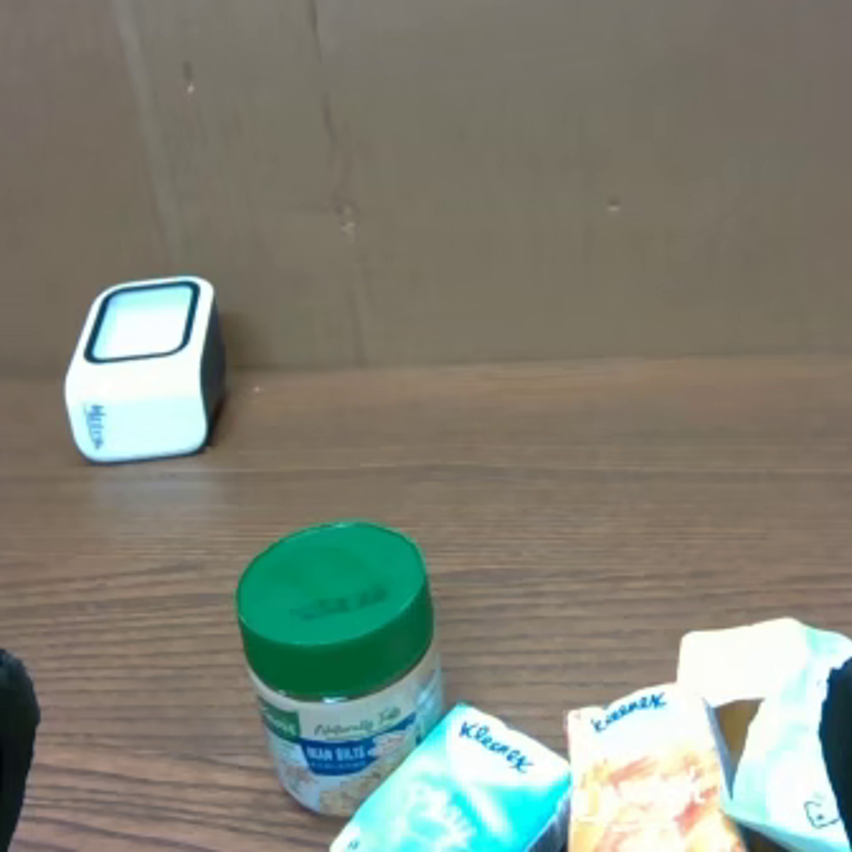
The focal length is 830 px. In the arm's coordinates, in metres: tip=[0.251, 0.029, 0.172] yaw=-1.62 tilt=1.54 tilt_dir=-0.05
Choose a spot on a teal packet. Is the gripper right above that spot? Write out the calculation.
Teal packet: pixel (477, 789)
Going straight down, the gripper lands: below the image
Error right in the image: about -0.001 m
Error up in the image: about 0.109 m
Image right, in the arm's axes = (cos(yaw), sin(yaw)) = (cos(-1.62), sin(-1.62)) = (-0.049, -0.999)
Image up, in the arm's axes = (-sin(yaw), cos(yaw)) = (0.999, -0.049)
Move = error right * image right + error up * image up = -0.001 * (-0.049, -0.999) + 0.109 * (0.999, -0.049) = (0.109, -0.004) m
Goal = tip + move = (0.251, 0.029) + (0.109, -0.004) = (0.360, 0.025) m
Length of the move = sqrt(0.109^2 + (-0.004)^2) = 0.109 m
Lined up (within 0.02 m)? 0.109 >= 0.02, so no
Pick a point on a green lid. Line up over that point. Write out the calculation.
Green lid: pixel (335, 622)
Going straight down, the gripper lands: below the image
Error right in the image: about -0.040 m
Error up in the image: about 0.130 m
Image right, in the arm's axes = (cos(yaw), sin(yaw)) = (cos(-1.62), sin(-1.62)) = (-0.049, -0.999)
Image up, in the arm's axes = (-sin(yaw), cos(yaw)) = (0.999, -0.049)
Move = error right * image right + error up * image up = -0.040 * (-0.049, -0.999) + 0.130 * (0.999, -0.049) = (0.132, 0.034) m
Goal = tip + move = (0.251, 0.029) + (0.132, 0.034) = (0.383, 0.063) m
Length of the move = sqrt(0.132^2 + 0.034^2) = 0.136 m
Lined up already (within 0.02 m)? 0.136 >= 0.02, so no
